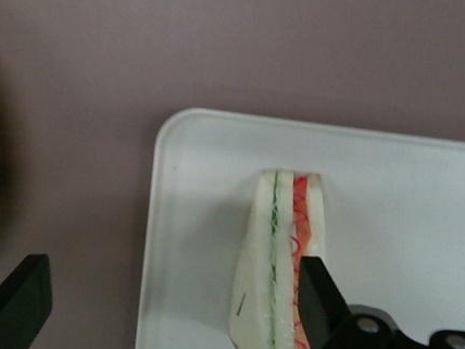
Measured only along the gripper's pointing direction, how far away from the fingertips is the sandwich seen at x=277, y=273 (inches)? About 4.6 inches.
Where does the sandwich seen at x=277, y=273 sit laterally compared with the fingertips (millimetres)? 60 millimetres right.
